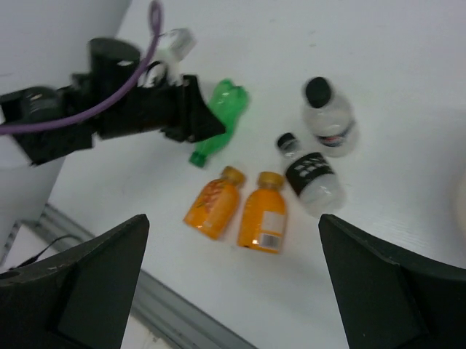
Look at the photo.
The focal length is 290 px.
[request] At what distance from the camera does the yellow cap at (230, 172) appear?
[reply] 46.5 centimeters
[request] Suppose you drive the end effector forward by 10 centimeters. Would you still come up short of the half-hidden orange bottle at (211, 212)? Yes or no?
[reply] Yes
[request] distance left right from fingers to the green bottle at (228, 102)?
[reply] Left by 0.8 centimeters
[request] Does the half-hidden orange bottle at (211, 212) sit on the left-hand side of the gripper in this picture? Yes or no?
[reply] Yes
[request] Measure the sideways offset of the yellow cap at (230, 172) from the jaws.
[reply] Left by 0.6 centimeters
